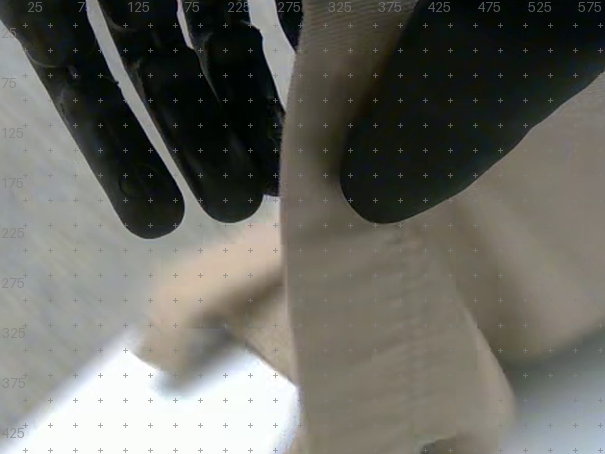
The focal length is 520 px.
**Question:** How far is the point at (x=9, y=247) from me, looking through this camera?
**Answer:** 53.7 cm

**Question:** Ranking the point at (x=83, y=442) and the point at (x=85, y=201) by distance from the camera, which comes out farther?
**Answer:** the point at (x=85, y=201)

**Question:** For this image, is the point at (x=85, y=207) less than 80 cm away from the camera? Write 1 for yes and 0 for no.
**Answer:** 1

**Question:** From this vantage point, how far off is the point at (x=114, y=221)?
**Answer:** 58.9 cm

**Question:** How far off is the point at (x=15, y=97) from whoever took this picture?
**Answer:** 52.9 cm

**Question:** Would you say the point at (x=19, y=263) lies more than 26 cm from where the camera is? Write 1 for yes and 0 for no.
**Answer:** 1

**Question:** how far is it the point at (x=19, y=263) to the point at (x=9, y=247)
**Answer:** 1.9 cm

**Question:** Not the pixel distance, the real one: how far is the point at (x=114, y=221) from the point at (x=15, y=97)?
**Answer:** 16.5 cm

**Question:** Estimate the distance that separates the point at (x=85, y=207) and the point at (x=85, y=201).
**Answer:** 0.7 cm

